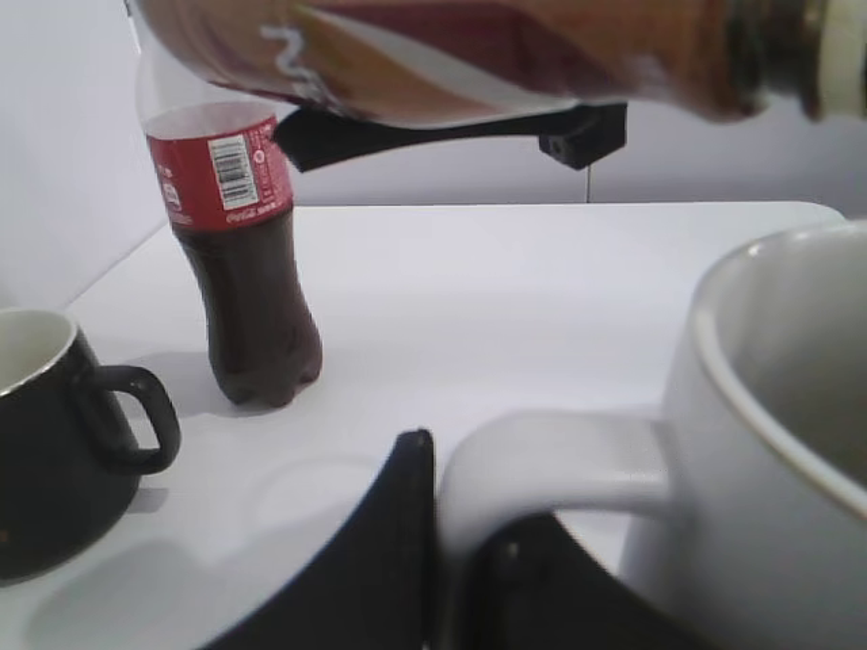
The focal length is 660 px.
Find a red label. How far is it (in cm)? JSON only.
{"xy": [224, 182], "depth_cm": 30.4}
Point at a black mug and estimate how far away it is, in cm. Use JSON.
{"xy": [73, 461], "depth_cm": 28.1}
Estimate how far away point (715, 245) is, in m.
0.506
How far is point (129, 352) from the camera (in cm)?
43.2
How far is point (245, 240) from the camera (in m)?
0.321
